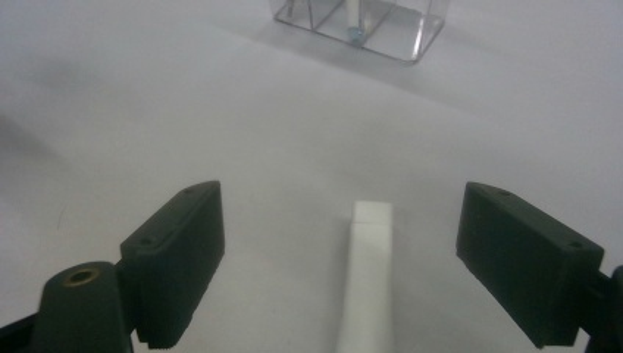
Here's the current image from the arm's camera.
farther target (point (387, 105), point (77, 66)):
point (77, 66)
larger camera distance the small white tube at pixel (371, 277) or point (401, 264):
point (401, 264)
camera depth of point (553, 119):
7.4 inches
depth reading for point (348, 38):
9.4 inches
est. distance the small white tube at pixel (371, 277) to point (348, 38):
7.0 inches
point (573, 237) distance to camera:
2.6 inches
